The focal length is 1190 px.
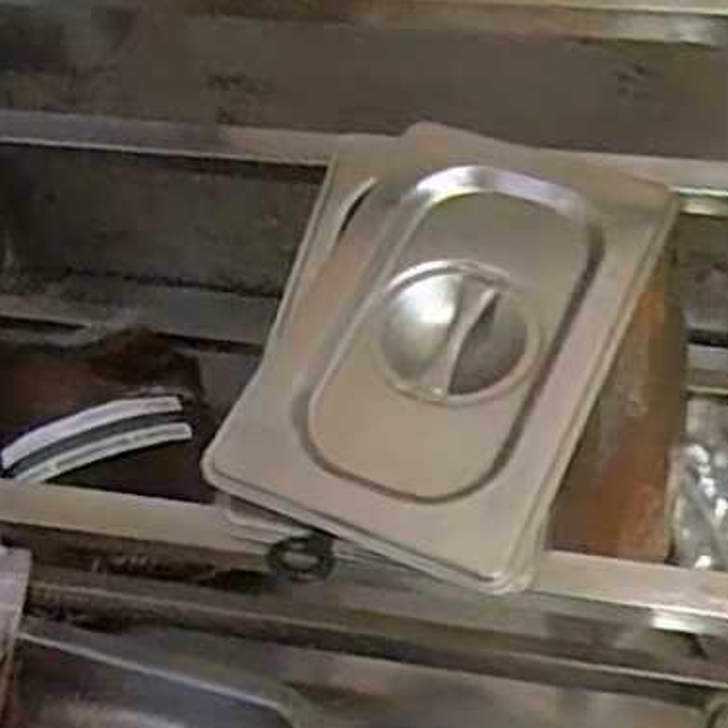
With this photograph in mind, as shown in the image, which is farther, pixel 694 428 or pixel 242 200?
pixel 242 200

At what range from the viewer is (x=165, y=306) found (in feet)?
2.537

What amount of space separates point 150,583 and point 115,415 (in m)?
0.111

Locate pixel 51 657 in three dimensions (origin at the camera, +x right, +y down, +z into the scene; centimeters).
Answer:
(-17.2, 16.1, 65.9)

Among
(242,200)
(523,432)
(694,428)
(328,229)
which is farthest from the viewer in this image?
(242,200)

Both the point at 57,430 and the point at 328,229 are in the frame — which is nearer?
the point at 328,229

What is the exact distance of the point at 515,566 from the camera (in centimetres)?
37.6

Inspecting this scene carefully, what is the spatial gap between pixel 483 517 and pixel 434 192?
0.136m

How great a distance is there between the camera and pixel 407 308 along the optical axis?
0.435 metres

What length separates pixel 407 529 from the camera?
0.394 metres

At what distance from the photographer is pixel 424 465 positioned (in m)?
0.403

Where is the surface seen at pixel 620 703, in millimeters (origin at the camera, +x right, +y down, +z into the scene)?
(145, 192, 680)

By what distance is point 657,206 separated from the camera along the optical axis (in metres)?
0.445

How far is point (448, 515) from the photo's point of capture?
1.283ft

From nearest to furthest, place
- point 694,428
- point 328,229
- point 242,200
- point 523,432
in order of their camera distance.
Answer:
1. point 523,432
2. point 328,229
3. point 694,428
4. point 242,200

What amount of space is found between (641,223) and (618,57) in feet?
0.753

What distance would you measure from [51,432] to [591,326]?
0.365 metres

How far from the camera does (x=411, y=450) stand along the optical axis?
1.335 ft

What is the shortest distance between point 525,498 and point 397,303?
0.093 meters

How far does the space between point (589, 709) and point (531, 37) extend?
0.380 metres

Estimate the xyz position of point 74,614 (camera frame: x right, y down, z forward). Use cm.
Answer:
(-15.1, 13.1, 62.4)

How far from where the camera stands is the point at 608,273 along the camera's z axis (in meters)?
0.433

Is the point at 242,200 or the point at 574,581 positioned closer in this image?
the point at 574,581
